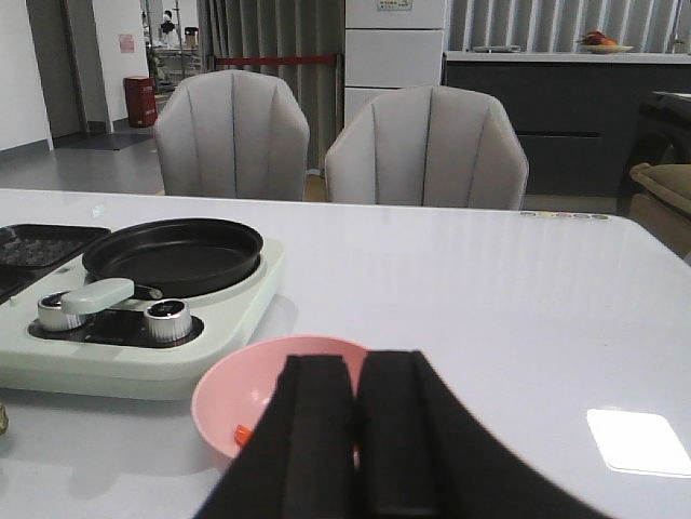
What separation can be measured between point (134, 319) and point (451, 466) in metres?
0.389

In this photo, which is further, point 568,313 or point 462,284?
point 462,284

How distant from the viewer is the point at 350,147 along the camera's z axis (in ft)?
4.293

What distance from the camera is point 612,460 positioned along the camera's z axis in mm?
367

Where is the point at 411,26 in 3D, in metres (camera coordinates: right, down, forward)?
(0.396, -1.259, 3.058)

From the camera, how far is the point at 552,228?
810mm

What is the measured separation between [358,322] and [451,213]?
0.402 m

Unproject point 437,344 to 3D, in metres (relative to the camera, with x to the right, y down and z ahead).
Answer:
(0.090, 0.092, 0.504)

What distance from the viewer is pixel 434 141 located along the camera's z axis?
4.394 feet

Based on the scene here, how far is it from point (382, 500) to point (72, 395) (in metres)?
0.420

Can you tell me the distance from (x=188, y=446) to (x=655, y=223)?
1480 mm

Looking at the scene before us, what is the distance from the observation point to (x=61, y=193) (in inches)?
38.23

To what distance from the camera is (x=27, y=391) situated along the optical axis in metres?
0.424

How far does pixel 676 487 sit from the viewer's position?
13.57 inches

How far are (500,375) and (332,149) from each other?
0.928m

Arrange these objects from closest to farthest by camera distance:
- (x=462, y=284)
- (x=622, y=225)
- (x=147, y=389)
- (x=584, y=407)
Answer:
(x=147, y=389) < (x=584, y=407) < (x=462, y=284) < (x=622, y=225)

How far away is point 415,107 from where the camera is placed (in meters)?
1.350

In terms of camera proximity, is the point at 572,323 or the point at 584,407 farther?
the point at 572,323

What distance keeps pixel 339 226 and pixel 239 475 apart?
743 millimetres

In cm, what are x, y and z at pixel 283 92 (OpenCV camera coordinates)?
(-19.7, -51.2, 177.0)

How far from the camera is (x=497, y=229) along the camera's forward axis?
31.62 inches

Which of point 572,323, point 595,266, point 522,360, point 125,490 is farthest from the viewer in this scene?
point 595,266

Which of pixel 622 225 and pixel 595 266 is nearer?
pixel 595 266
